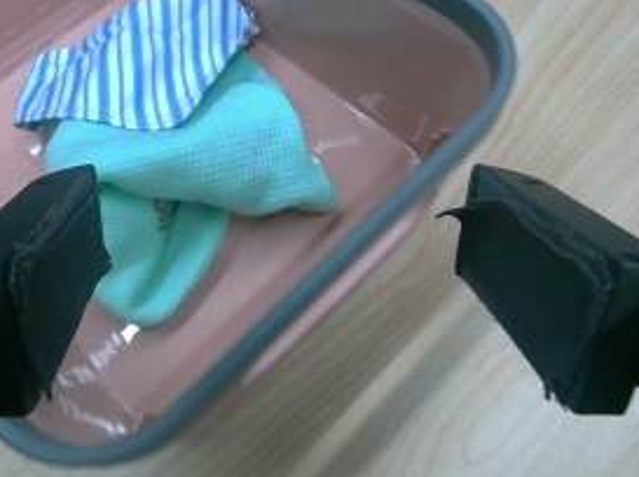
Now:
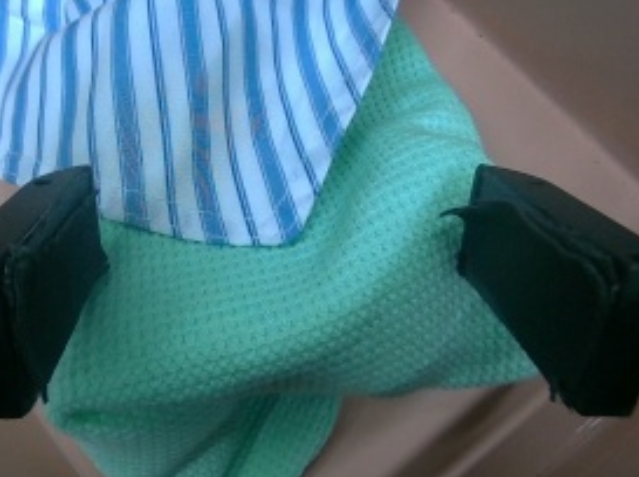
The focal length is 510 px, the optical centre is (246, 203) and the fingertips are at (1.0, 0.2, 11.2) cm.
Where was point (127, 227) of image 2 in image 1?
[99, 123]
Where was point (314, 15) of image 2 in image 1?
[198, 47]
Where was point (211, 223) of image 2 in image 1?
[141, 122]
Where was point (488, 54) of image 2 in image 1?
[295, 71]
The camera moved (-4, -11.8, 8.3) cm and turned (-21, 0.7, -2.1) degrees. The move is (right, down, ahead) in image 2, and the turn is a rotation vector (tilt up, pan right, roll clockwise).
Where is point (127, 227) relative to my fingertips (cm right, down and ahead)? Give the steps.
In image 1: (99, 123)
Lens distortion: small
Corrected for the turn = (99, 123) rotated by (21, -0.7, 2.1) degrees = (78, -98)
Parallax in y = -98 - 227 = -325 px
Pixels from centre = -98 - 203 = -301 px
Depth = (focal length × move down - pixels from centre × move ahead) / parallax = (510 × (-11.8) - (-301) × 8.3) / (-325) = (-6018 - (-2498.3)) / (-325) = -3519.7 / (-325) = 10.8 cm
Right of the camera = (x - centre x) × depth / focal length = (127 - 246) × 10.8 / 510 = -2.5 cm
Down from the camera = (y - centre y) × depth / focal length = (227 - 203) × 10.8 / 510 = 0.5 cm
From the fingertips = (right, down, depth) - fingertips = (-2.5, 0.5, 10.8) - (1.0, 0.2, 11.2) = (-3.5, 0.3, -0.4) cm
Is that point where the fingertips would close? maybe
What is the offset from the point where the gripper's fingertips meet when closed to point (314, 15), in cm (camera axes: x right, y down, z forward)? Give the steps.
In image 1: (198, 47)
Lens distortion: small
Corrected for the turn = (198, 47) rotated by (21, -0.7, 2.1) degrees = (192, -198)
Parallax in y = -198 - 15 = -213 px
Pixels from centre = -198 - 203 = -401 px
Depth = (focal length × move down - pixels from centre × move ahead) / parallax = (510 × (-11.8) - (-401) × 8.3) / (-213) = (-6018 - (-3328.3)) / (-213) = -2689.7 / (-213) = 12.6 cm
Right of the camera = (x - centre x) × depth / focal length = (314 - 246) × 12.6 / 510 = 1.7 cm
Down from the camera = (y - centre y) × depth / focal length = (15 - 203) × 12.6 / 510 = -4.6 cm
From the fingertips = (right, down, depth) - fingertips = (1.7, -4.6, 12.6) - (1.0, 0.2, 11.2) = (0.7, -4.8, 1.4) cm
Is that point where the fingertips would close? no
